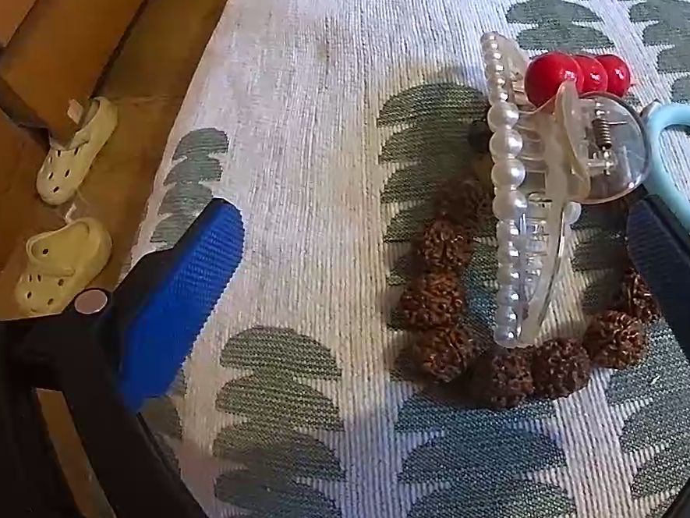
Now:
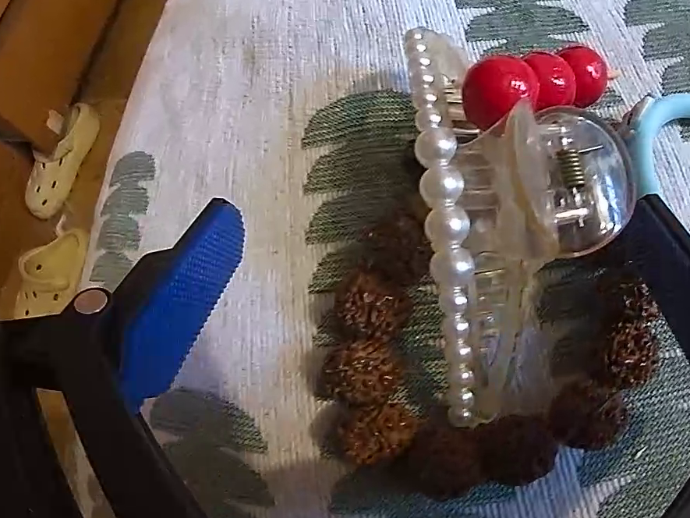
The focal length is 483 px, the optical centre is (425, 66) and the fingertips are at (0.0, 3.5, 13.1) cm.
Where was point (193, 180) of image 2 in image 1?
[271, 152]
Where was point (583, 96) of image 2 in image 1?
[613, 89]
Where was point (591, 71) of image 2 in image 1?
[618, 73]
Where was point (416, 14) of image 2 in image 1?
[475, 25]
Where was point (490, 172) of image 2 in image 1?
[541, 144]
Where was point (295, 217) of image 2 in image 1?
[371, 181]
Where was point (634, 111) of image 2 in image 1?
[646, 110]
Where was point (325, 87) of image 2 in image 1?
[397, 78]
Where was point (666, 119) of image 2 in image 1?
[667, 123]
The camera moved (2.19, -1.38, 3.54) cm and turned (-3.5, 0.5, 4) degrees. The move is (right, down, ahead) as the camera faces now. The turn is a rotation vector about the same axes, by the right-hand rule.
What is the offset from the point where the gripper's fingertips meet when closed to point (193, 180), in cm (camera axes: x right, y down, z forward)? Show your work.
Same point in image 1: (271, 152)
Lens distortion: too large to triangulate
Depth: about 16.2 cm
Right of the camera: about -8.7 cm
Down from the camera: about 4.3 cm
Offset = (right, down, depth) - fingertips = (-8.7, 4.3, 16.2) - (0.0, 3.5, 13.1) = (-8.7, 0.8, 3.1) cm
If I closed now, would that point be between the fingertips? no
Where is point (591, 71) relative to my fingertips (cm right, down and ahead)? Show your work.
Same point in image 1: (618, 73)
Lens distortion: small
With the camera's turn undone = (618, 73) rotated by (3.5, -0.5, -4) degrees = (612, 30)
Disparity in y = 30 - 71 = -41 px
Pixels from centre = 30 - 66 = -36 px
Depth = (focal length * move down - pixels from centre * move ahead) / disparity = (483 * (-1.38) - (-36) * 3.54) / (-41) = (-666.54 - (-127.44)) / (-41) = -539.1 / (-41) = 13.1 cm
Right of the camera: about 4.7 cm
Down from the camera: about 0.1 cm
Offset = (right, down, depth) - fingertips = (4.7, 0.1, 13.1) - (0.0, 3.5, 13.1) = (4.7, -3.4, 0.0) cm
If I closed now, would that point be between the fingertips? no
